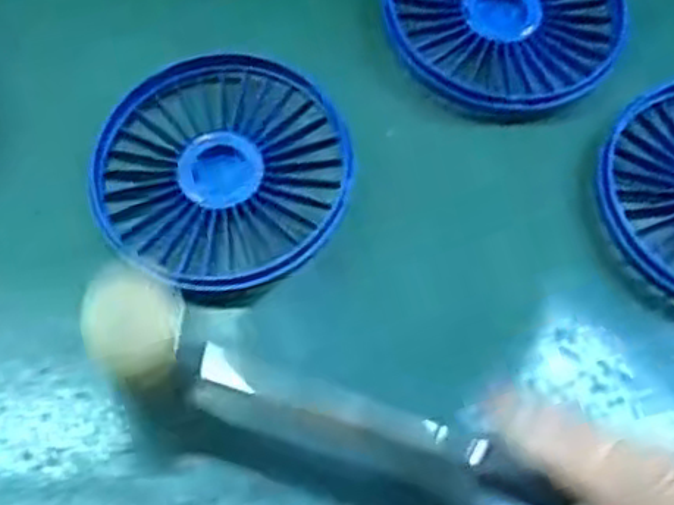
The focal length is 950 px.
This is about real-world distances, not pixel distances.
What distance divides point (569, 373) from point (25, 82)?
21.6 cm

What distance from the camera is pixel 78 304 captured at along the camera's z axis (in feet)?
1.004

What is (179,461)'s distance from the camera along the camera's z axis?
0.297 metres

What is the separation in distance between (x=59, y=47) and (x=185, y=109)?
57mm

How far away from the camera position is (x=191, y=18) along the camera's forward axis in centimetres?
35.7

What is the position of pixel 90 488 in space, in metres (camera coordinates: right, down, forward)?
(-0.077, 0.073, 0.290)

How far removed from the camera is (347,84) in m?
0.347

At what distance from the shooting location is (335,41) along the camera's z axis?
35.5 centimetres

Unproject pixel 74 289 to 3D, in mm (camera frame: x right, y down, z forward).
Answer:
(-87, 12, 308)

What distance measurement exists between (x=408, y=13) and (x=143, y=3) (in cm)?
10.1

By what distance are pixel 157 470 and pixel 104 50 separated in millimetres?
157

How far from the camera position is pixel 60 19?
1.153 feet

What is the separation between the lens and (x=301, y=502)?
30.0 cm

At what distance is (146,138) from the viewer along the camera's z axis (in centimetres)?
33.1

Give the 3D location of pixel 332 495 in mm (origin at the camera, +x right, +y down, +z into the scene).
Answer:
(-2, 76, 302)

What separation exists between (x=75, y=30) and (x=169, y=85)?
0.158ft

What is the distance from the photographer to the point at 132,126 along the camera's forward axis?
13.09 inches

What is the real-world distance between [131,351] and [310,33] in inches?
5.42
